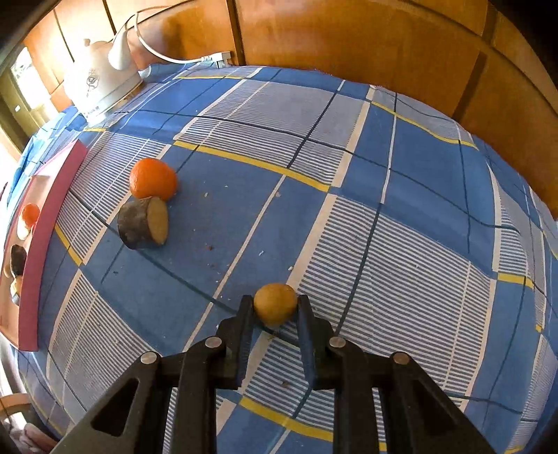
From the look of it, the small yellow-brown round fruit @ (274, 303) is one hundred seven millimetres from the camera.
The nearer to the camera, of pixel (279, 123) and pixel (209, 379), is pixel (209, 379).
From the lens, pixel (306, 300) is about one hundred eleven millimetres away.
